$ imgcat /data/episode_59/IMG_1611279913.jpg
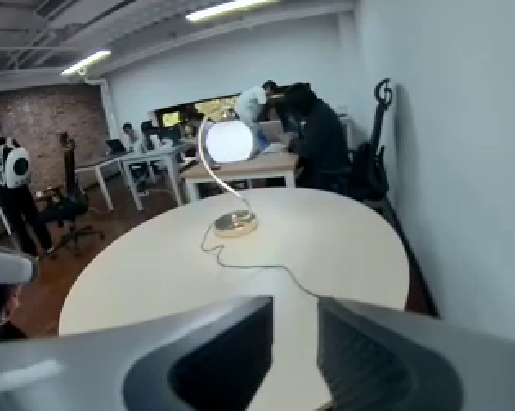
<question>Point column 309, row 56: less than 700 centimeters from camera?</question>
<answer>yes</answer>
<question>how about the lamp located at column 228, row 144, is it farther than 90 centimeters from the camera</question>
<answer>no</answer>
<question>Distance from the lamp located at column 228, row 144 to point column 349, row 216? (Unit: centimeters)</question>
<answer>44</answer>
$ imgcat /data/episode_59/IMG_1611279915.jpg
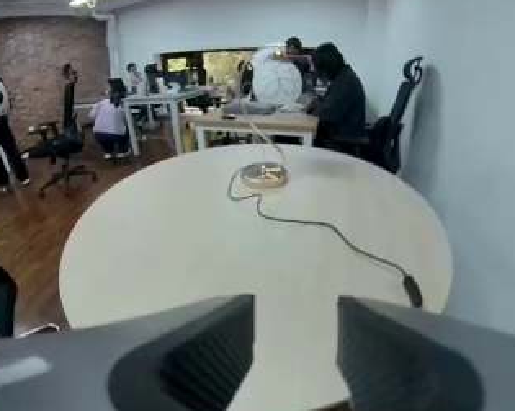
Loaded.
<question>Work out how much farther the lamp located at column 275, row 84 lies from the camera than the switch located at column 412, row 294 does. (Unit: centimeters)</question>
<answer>20</answer>
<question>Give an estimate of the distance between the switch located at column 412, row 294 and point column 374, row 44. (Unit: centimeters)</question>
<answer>370</answer>
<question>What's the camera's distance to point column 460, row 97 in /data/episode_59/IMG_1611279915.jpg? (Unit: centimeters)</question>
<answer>86</answer>
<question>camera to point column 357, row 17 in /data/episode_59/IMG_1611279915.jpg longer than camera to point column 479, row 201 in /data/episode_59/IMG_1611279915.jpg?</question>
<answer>yes</answer>
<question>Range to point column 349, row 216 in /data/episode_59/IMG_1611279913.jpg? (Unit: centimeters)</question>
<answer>77</answer>
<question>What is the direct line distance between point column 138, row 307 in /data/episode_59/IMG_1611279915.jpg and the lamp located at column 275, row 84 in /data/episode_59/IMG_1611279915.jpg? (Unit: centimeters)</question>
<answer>55</answer>
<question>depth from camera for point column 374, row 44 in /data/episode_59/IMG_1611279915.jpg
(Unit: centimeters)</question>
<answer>279</answer>
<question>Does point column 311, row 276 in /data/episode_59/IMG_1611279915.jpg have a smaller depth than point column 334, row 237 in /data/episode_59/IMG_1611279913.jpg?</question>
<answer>yes</answer>
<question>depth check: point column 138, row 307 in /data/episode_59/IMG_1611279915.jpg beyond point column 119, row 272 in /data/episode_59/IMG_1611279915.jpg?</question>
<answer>no</answer>
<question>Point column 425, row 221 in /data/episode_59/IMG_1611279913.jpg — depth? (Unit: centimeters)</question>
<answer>114</answer>
